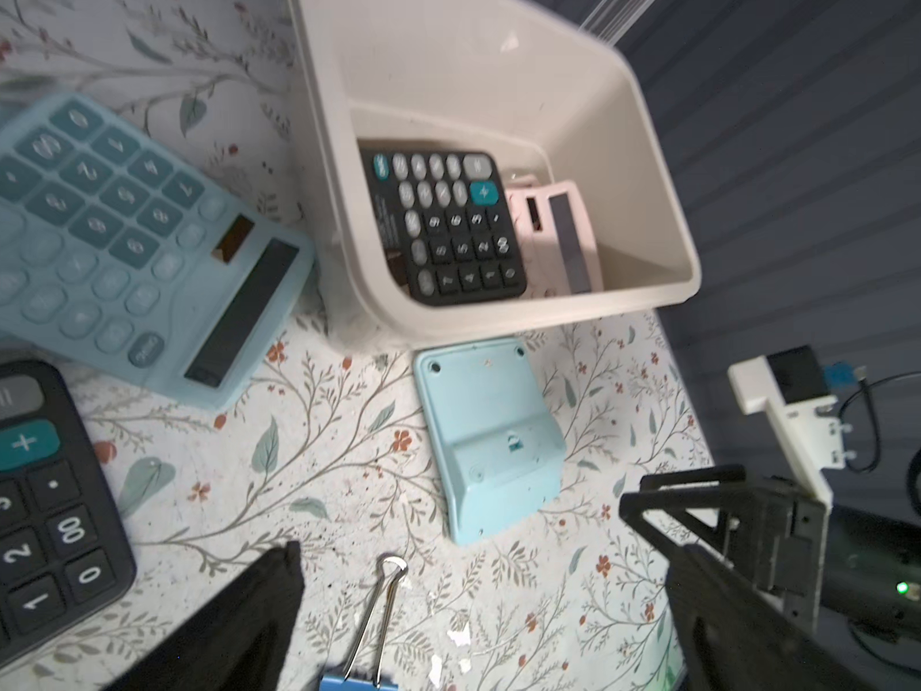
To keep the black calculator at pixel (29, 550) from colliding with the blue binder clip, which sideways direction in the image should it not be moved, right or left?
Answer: Right.
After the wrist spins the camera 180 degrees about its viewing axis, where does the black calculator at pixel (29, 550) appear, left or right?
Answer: Right.
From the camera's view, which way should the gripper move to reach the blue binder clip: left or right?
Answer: Left.
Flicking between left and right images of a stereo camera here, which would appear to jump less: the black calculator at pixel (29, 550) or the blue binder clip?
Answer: The blue binder clip.
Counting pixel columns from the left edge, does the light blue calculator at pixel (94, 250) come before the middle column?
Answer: Yes.
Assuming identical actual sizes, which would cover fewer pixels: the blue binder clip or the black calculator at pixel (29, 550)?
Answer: The blue binder clip.
